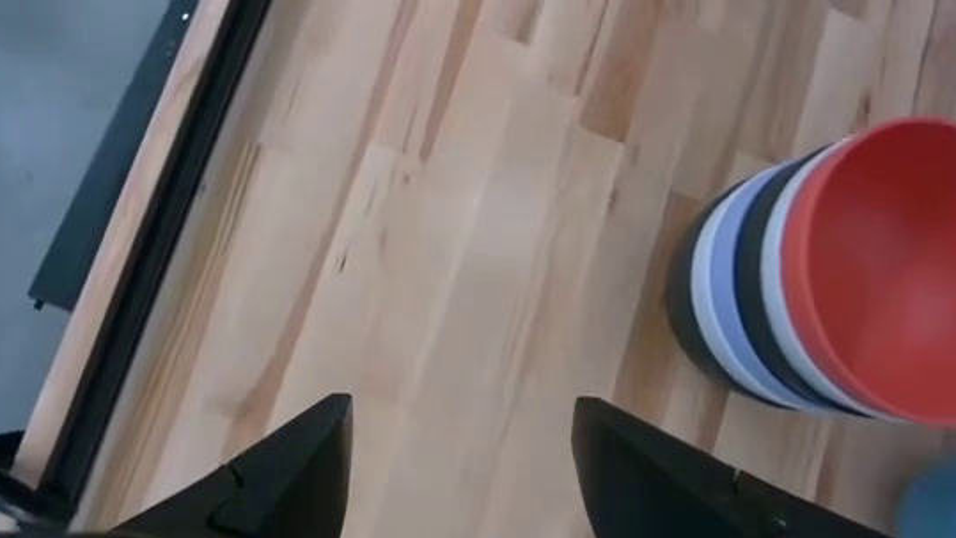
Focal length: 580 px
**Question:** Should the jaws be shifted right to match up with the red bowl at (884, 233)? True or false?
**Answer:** True

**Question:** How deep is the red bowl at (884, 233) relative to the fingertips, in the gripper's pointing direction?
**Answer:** 24.0 cm

